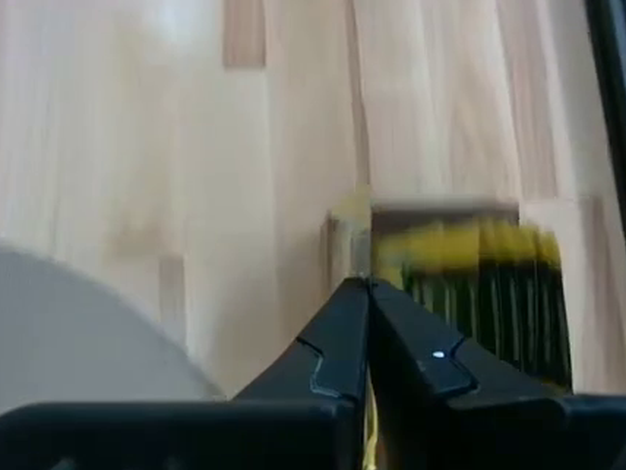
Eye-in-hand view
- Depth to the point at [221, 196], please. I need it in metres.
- Roughly 0.240 metres from the viewpoint.
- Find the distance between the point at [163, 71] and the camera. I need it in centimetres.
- About 24.8 centimetres.
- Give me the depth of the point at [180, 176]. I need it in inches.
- 9.5 inches, roughly.
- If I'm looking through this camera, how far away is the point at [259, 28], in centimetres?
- 25.5 centimetres.
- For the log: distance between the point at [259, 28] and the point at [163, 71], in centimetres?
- 5.6 centimetres
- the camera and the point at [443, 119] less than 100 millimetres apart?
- no
